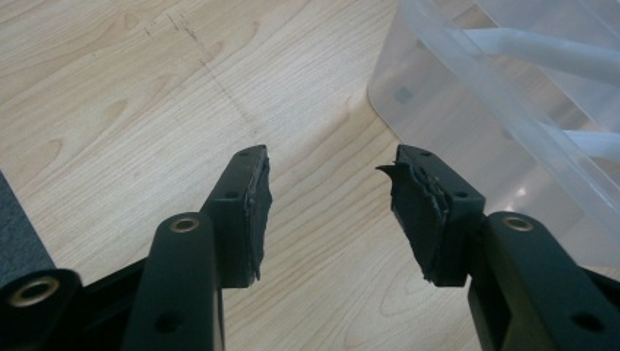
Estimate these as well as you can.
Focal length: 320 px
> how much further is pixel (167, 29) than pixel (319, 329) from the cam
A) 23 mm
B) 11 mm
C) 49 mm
C
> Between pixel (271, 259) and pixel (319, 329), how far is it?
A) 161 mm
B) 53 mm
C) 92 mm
B
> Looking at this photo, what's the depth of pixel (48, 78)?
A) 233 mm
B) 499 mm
A
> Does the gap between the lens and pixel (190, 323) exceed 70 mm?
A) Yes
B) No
B
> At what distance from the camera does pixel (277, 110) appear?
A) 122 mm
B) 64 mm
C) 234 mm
C
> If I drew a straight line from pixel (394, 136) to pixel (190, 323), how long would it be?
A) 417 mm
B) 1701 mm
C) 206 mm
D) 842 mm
C
